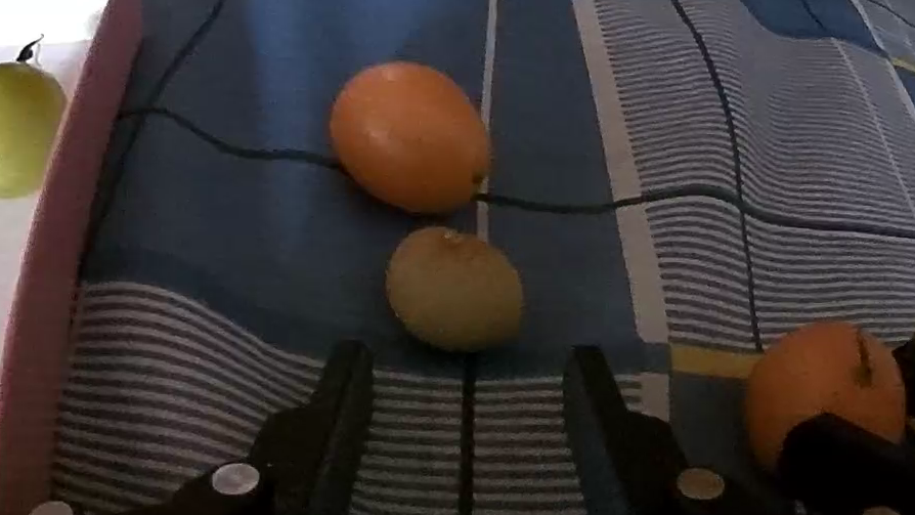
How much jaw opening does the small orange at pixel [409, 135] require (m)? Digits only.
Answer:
0.040
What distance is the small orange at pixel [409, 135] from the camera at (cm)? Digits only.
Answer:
14.1
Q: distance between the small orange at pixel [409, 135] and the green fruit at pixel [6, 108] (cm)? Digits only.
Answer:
9.6
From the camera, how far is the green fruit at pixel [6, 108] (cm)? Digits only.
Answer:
11.5
